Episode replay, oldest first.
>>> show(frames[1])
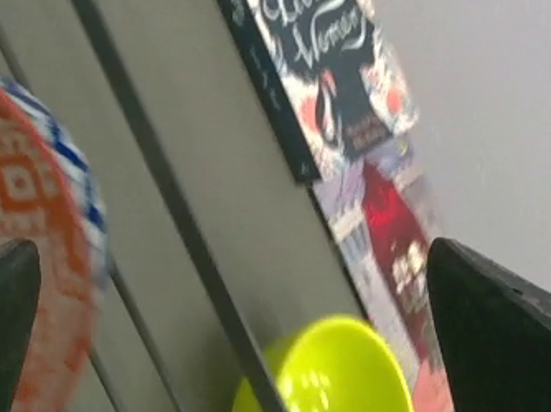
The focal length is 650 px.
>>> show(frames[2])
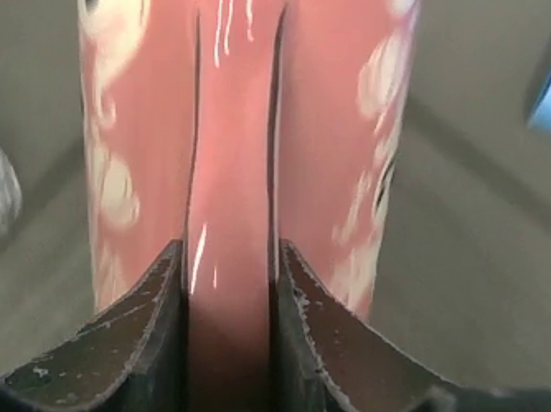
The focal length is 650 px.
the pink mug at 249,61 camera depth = 4.7 inches.
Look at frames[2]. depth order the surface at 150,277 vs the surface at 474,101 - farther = The surface at 474,101.
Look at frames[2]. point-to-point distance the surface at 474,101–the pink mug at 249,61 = 9.0 inches.
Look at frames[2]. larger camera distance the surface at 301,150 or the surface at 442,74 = The surface at 442,74.
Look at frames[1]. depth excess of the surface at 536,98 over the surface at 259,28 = 4.3 inches.
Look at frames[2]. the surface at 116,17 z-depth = 5.2 inches.
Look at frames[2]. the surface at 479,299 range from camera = 12.0 inches.
